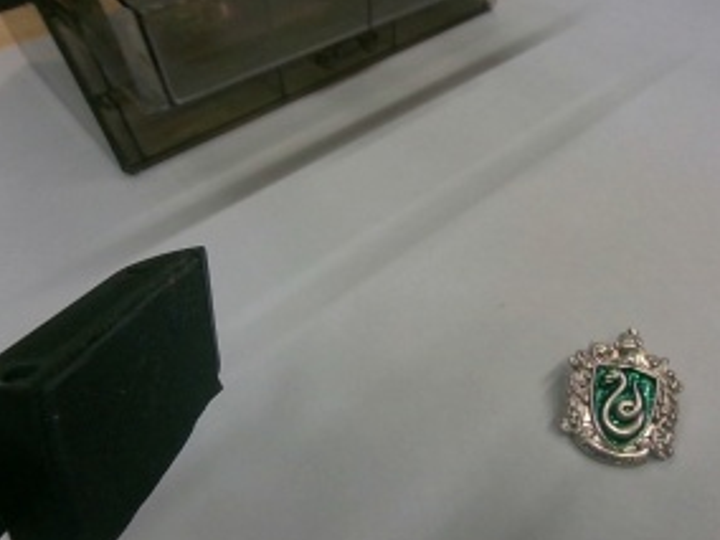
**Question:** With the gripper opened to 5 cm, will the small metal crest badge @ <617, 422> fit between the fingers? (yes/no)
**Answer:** Yes.

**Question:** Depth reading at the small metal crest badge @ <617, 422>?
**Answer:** 16.2 cm.

